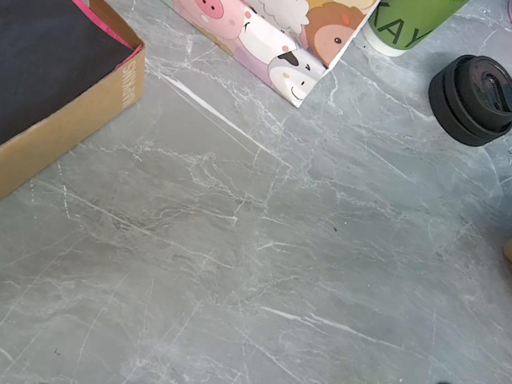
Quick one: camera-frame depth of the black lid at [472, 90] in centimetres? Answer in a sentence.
The camera is 37.8 cm from the black lid at [472, 90].
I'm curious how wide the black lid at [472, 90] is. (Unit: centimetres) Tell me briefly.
Something like 9.1 cm.
